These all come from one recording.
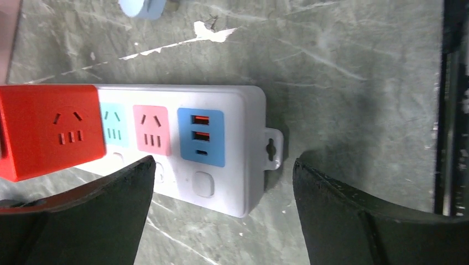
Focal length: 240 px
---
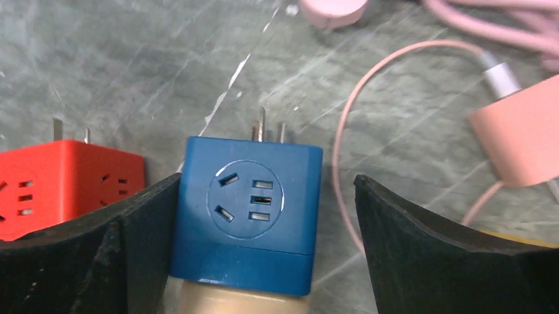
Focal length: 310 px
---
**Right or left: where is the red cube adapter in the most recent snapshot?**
right

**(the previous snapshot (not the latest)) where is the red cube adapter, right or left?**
left

